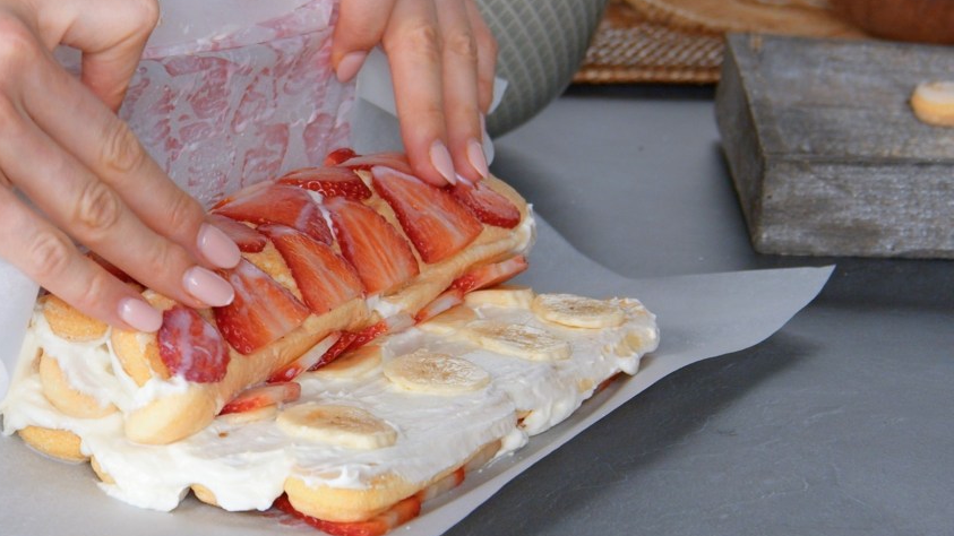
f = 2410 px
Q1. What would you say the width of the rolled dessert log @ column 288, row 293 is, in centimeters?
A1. 6.5 centimeters

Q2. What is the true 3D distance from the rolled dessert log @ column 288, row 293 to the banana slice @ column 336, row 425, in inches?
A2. 2.4 inches

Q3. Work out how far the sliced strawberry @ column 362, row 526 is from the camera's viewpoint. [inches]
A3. 29.2 inches

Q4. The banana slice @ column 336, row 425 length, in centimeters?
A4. 3.9 centimeters

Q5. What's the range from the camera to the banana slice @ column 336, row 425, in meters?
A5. 0.768 meters

